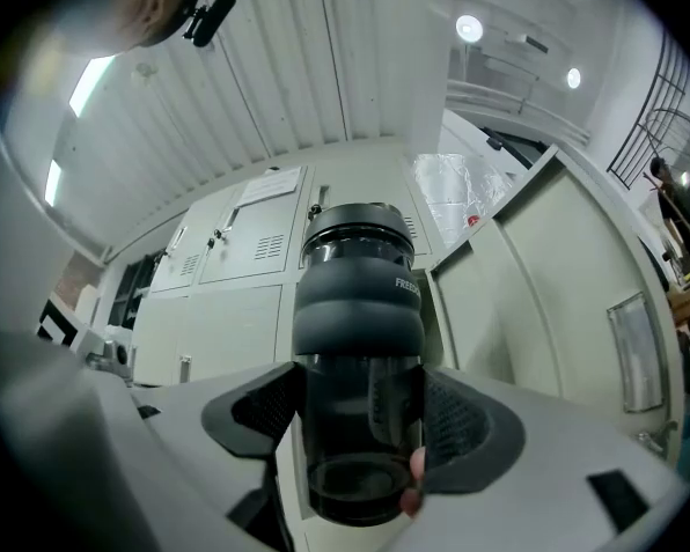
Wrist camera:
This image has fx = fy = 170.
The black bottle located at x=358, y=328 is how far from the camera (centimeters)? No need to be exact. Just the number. 9
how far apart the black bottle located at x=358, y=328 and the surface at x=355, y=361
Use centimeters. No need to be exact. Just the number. 2
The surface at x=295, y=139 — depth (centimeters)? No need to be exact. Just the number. 130
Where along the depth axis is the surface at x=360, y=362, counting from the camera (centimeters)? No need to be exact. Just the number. 9
